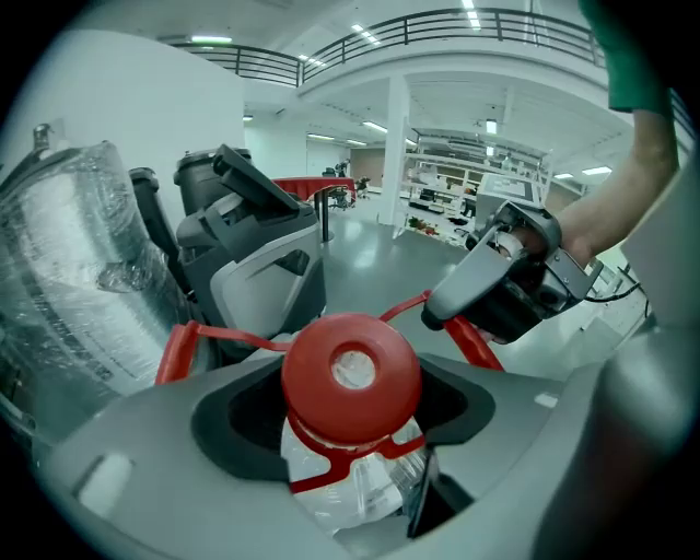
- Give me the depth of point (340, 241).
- Around 2026 mm
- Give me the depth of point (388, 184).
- Around 2244 mm
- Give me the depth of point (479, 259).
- Around 108 mm
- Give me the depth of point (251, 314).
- Around 574 mm
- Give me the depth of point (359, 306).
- Around 1125 mm
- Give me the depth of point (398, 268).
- Around 1555 mm
